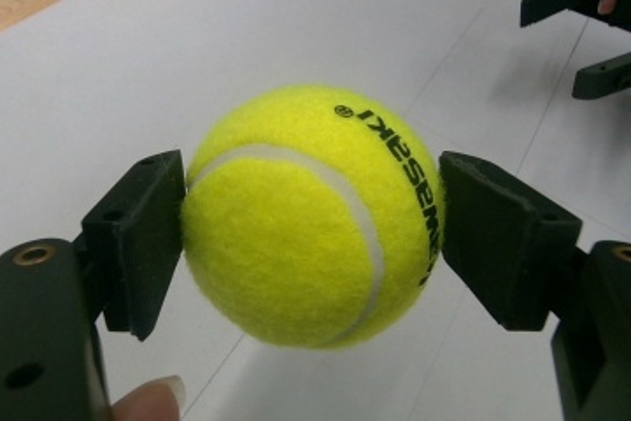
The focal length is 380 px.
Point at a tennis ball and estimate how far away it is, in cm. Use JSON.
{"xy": [312, 206], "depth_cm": 8.2}
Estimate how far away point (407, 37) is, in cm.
35.0
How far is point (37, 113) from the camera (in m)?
0.26
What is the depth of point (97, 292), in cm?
7.6
